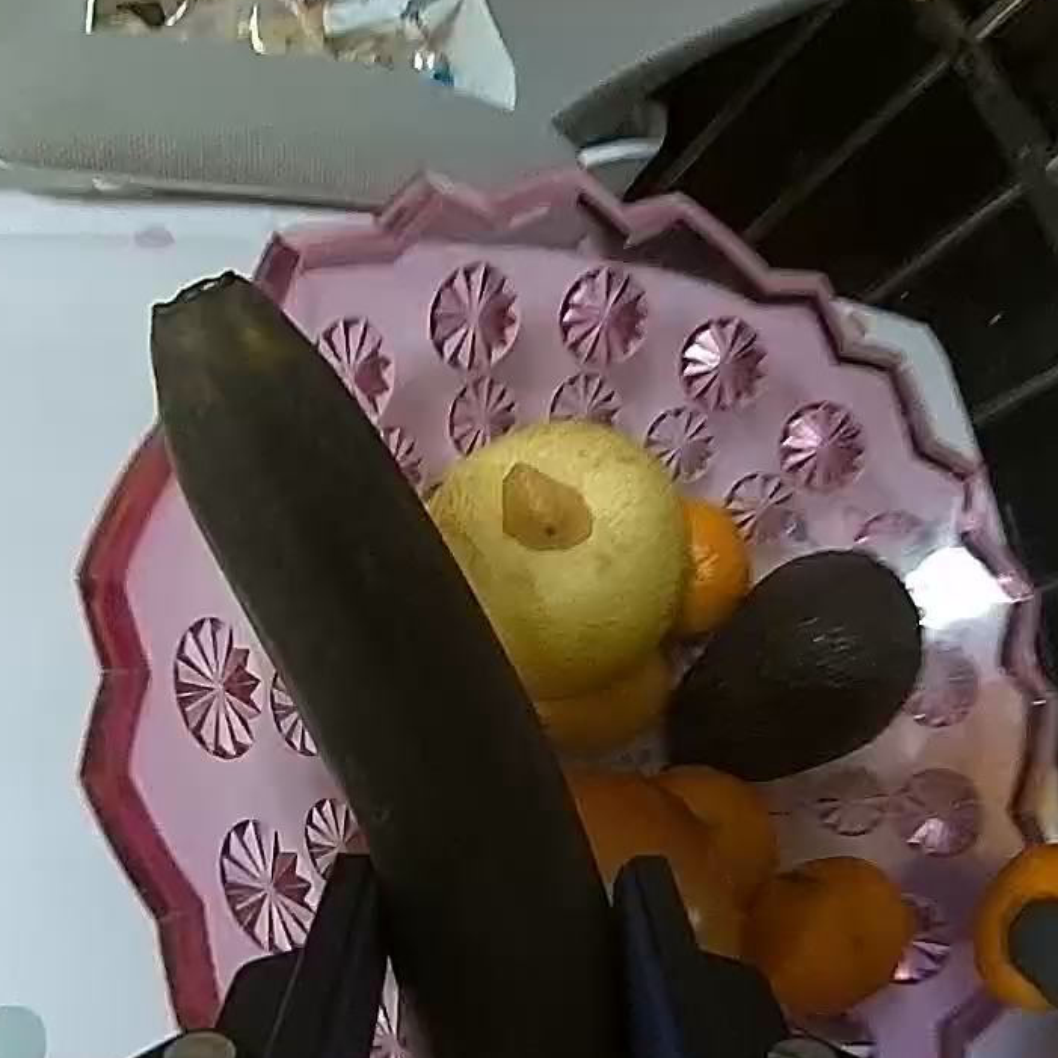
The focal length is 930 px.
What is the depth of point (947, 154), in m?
0.50
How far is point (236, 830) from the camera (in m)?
0.18
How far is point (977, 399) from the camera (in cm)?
52.0
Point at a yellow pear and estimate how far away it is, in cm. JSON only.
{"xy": [562, 522], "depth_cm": 21.1}
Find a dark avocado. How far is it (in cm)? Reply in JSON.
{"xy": [812, 666], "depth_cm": 24.0}
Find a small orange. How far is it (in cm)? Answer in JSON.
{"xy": [830, 931], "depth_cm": 21.3}
